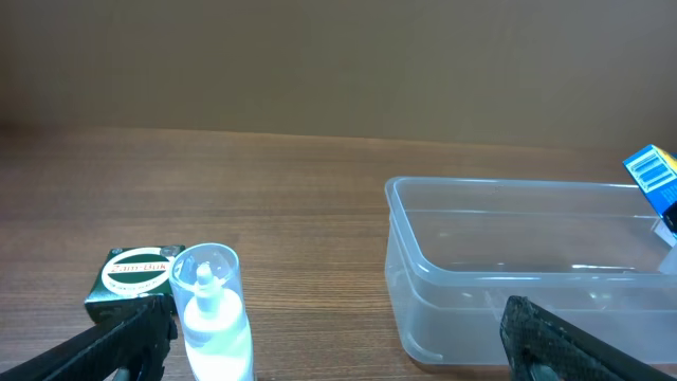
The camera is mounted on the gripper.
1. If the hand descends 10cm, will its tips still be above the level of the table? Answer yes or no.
yes
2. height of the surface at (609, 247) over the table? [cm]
2.4cm
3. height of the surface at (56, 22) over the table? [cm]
16.2cm
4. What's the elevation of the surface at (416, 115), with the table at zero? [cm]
4.9cm
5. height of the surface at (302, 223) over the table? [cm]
0.0cm
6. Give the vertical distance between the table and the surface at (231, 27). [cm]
17.1cm
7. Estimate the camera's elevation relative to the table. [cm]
25.0cm
